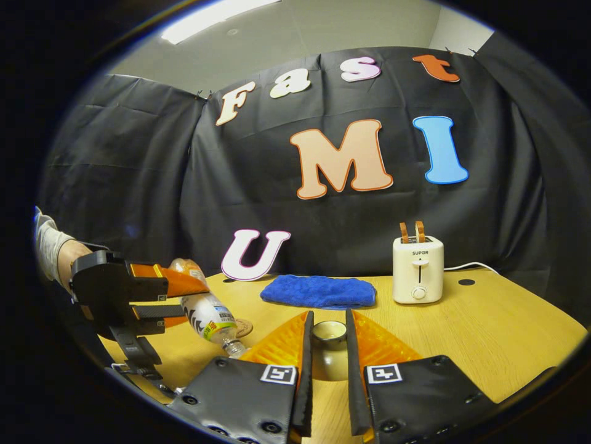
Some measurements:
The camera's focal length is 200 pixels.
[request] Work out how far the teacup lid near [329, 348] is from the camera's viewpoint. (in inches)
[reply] About 4.1 inches.
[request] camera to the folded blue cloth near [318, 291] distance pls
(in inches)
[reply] About 20.6 inches.
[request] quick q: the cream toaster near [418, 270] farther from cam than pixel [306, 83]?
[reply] No.
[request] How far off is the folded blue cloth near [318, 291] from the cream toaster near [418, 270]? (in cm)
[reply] About 28.1 centimeters.
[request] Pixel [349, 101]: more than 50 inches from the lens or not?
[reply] No.
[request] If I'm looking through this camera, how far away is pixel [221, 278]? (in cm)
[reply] About 84.8 centimeters.
